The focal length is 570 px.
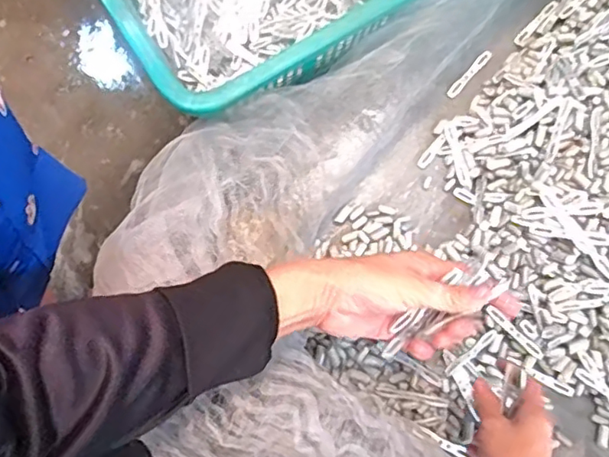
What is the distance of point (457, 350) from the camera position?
1.790ft

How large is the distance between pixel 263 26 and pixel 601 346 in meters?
0.457

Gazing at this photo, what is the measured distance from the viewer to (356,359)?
1.759 feet

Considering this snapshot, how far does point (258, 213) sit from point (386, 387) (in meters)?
0.207

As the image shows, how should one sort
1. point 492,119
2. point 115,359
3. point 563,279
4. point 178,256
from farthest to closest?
point 492,119 > point 563,279 > point 178,256 > point 115,359

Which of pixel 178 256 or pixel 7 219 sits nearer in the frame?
pixel 7 219

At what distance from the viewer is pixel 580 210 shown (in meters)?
0.535

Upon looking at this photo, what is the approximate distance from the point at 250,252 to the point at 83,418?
0.637 ft

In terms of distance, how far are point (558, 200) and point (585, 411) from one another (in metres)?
0.207

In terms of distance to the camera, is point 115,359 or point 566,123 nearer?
point 115,359

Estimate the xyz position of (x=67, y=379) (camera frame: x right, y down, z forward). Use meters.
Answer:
(-0.119, 0.076, 0.287)

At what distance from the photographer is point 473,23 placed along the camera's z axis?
57.6 centimetres

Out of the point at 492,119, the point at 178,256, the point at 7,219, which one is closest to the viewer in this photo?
the point at 7,219

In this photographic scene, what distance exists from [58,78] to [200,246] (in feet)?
1.023

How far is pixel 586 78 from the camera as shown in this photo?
0.586m

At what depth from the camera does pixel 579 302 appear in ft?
1.750

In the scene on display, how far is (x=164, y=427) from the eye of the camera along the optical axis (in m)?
0.405

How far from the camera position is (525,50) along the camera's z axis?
624 mm

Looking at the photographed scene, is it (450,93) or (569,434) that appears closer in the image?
(569,434)

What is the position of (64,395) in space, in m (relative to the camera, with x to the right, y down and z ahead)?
(-0.120, 0.084, 0.286)

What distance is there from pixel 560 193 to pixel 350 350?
25.0cm

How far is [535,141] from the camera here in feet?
1.894

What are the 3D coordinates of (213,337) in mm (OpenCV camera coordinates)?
(-53, 64, 336)
